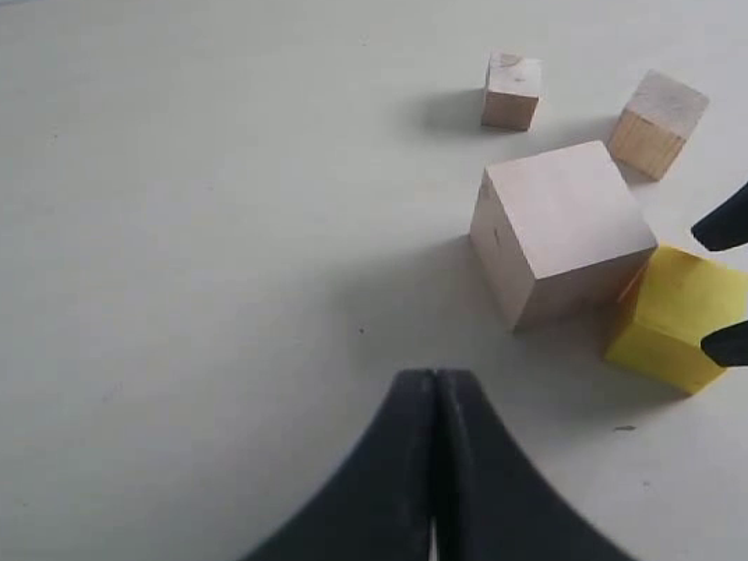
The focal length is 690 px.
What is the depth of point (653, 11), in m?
0.613
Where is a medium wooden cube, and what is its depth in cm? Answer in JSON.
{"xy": [563, 237], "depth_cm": 39.0}
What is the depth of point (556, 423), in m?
0.416
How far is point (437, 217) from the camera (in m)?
0.485
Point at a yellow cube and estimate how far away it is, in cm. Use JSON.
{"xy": [683, 296], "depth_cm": 40.0}
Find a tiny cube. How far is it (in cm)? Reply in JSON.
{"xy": [664, 109], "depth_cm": 48.7}
